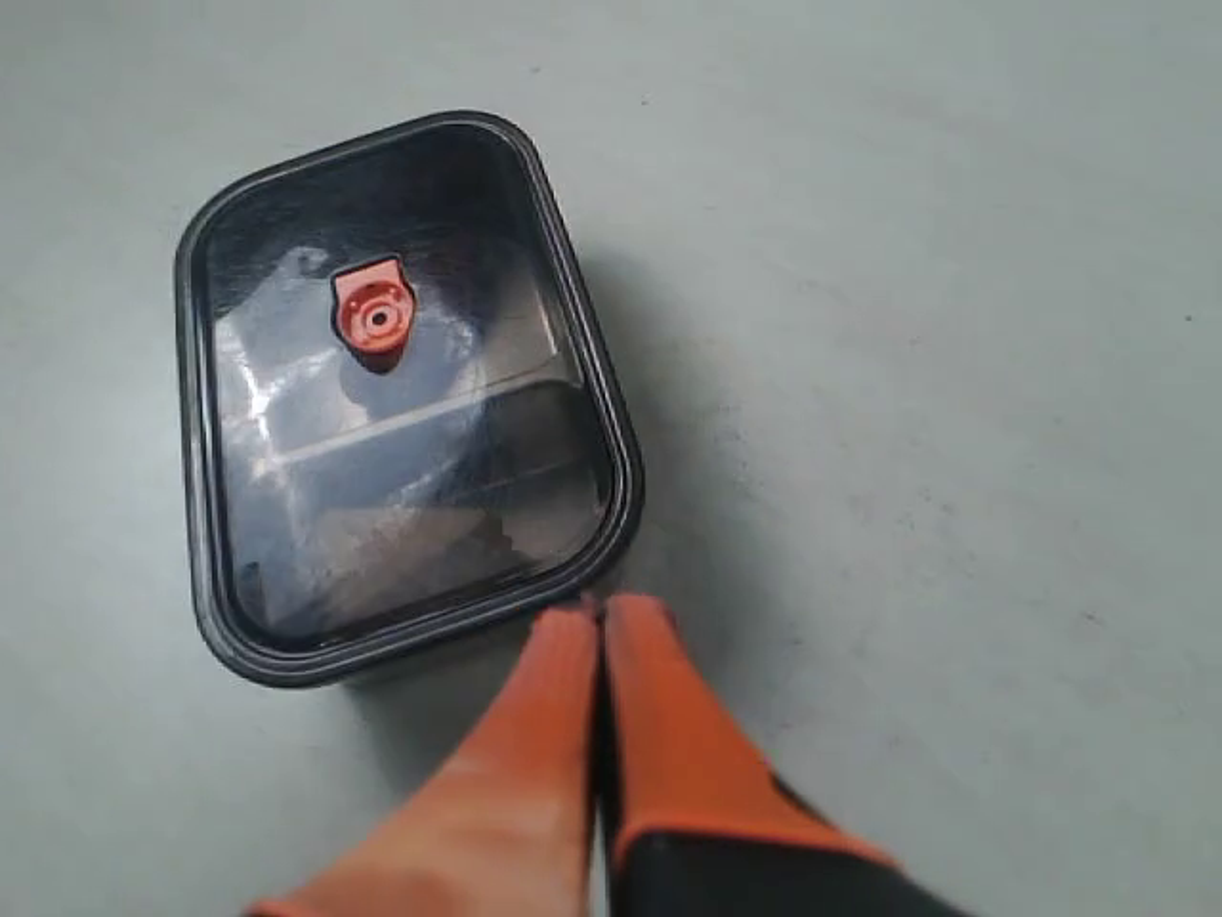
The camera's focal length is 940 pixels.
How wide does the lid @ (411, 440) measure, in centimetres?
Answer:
15.0
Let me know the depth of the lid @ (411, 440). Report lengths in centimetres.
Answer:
32.4
